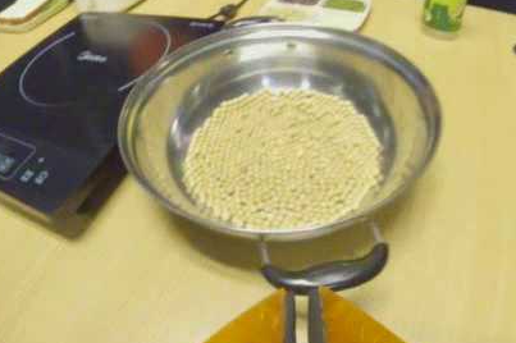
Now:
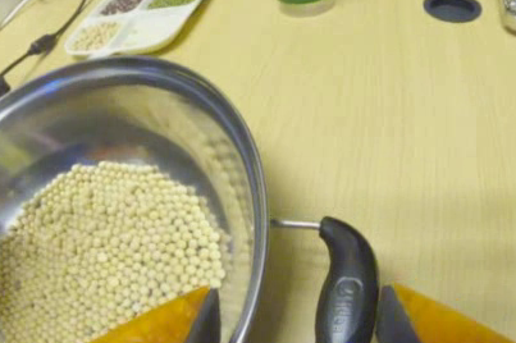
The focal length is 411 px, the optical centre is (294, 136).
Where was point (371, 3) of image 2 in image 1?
[481, 41]
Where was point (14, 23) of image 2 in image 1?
out of view
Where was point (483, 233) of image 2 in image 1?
out of view
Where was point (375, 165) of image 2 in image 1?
[495, 122]
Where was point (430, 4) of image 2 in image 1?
out of view
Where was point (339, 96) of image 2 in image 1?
[470, 87]
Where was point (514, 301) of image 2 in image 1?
out of view
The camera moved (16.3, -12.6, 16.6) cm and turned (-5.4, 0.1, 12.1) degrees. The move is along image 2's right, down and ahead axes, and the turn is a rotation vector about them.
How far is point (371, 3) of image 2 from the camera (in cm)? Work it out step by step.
Match in image 1: (481, 41)
Lens distortion: too large to triangulate
Estimated depth ≈ 39.0 cm
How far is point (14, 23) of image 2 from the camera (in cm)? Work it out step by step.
Match in image 1: out of view, so can't triangulate
Estimated depth ≈ 56.0 cm
